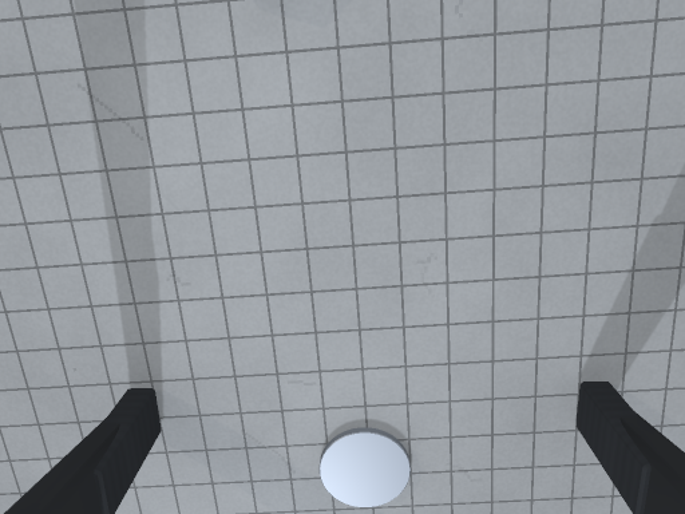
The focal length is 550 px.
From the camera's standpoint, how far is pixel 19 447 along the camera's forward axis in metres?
0.128

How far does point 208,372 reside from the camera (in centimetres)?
12.1

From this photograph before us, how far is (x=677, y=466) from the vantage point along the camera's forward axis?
0.290 feet

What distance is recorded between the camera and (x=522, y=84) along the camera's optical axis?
10.1 centimetres

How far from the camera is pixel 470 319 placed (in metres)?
0.116

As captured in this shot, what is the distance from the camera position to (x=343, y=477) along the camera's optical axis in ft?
0.415

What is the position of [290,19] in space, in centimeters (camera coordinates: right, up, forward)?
(-0.9, 4.3, 9.8)

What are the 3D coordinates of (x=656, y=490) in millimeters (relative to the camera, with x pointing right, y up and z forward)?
(52, -39, 90)

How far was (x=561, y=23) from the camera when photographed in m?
0.098

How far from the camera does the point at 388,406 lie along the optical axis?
123 millimetres

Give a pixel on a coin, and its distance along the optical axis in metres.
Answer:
(364, 467), 0.126 metres
